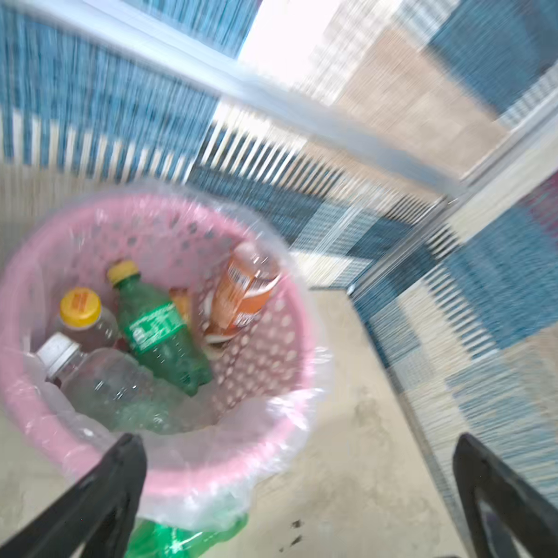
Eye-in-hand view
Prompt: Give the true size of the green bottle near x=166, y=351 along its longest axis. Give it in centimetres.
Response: about 15.8 centimetres

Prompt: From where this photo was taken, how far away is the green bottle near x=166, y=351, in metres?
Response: about 0.333 metres

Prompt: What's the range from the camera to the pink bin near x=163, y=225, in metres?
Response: about 0.353 metres

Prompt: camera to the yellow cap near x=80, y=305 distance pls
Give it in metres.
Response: about 0.272 metres

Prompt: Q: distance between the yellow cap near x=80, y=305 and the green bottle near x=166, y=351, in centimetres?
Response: about 9.4 centimetres

